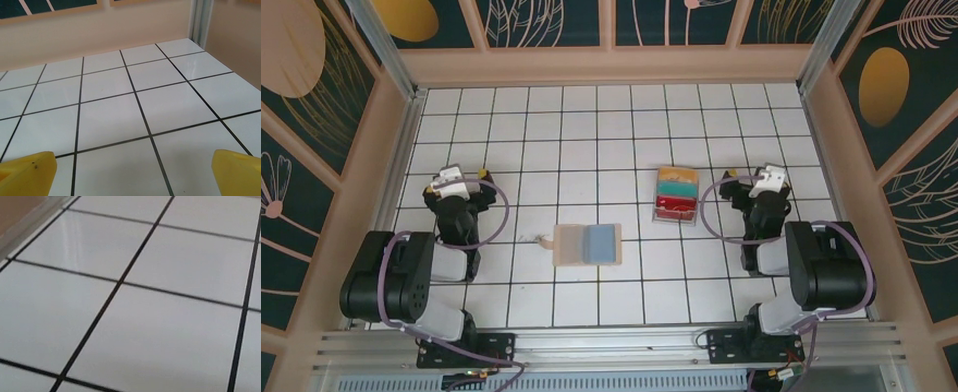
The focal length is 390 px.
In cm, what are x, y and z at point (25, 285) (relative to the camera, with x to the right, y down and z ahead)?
(-8.2, -0.7, 31.2)

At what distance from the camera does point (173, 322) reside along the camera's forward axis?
27.7cm

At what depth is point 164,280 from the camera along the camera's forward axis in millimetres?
315

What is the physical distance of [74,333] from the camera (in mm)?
269

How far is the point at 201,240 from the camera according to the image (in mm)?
362

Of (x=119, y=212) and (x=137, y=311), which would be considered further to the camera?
(x=119, y=212)

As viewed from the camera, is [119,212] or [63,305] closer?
[63,305]

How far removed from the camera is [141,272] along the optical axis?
32.4 centimetres

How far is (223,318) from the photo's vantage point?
0.909 ft

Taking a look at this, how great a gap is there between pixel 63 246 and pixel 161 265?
0.093 m

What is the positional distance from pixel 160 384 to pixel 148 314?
6.3 centimetres

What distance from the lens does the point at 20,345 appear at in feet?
0.861

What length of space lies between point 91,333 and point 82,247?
112mm

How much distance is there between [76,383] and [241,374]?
10.1cm

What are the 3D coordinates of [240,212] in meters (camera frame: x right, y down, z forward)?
(0.118, -0.088, 0.405)

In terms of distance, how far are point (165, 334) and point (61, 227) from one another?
0.177m

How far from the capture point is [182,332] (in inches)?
10.53

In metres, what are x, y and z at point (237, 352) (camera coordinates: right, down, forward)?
(0.071, 0.038, 0.252)

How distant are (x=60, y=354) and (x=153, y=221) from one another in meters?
0.190

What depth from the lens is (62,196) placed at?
46.8 centimetres
